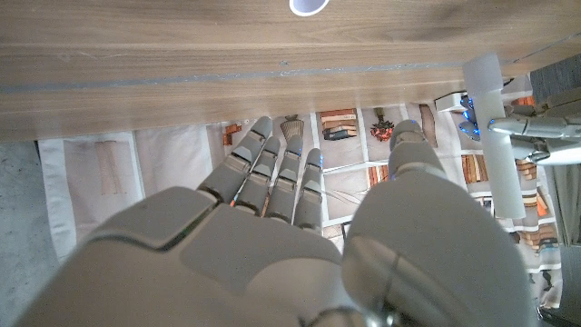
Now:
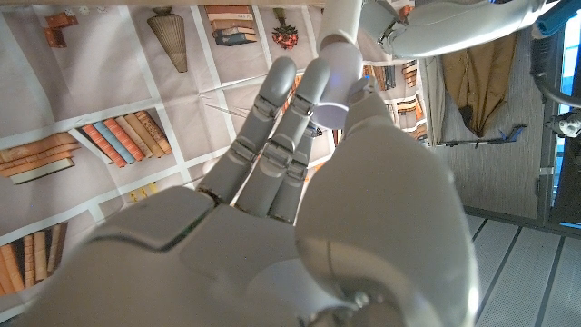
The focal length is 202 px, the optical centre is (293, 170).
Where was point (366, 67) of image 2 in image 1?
[466, 156]
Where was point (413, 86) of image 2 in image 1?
[533, 179]
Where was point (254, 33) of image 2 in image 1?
[355, 129]
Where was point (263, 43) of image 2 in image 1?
[362, 137]
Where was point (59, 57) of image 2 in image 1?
[226, 151]
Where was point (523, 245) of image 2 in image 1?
out of view
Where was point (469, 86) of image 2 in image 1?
out of view
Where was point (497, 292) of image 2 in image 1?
out of view
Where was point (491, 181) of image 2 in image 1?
out of view
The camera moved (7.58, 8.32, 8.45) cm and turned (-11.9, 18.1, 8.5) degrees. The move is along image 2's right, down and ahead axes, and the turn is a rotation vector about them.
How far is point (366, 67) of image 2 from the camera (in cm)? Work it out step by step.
Match in image 1: (466, 156)
Lens distortion: small, but non-square pixels can throw off triangulation
Depth by eye: about 83.3 cm
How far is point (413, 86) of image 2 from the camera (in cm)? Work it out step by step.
Match in image 1: (533, 179)
Lens distortion: small, but non-square pixels can throw off triangulation
Depth by eye: about 96.0 cm
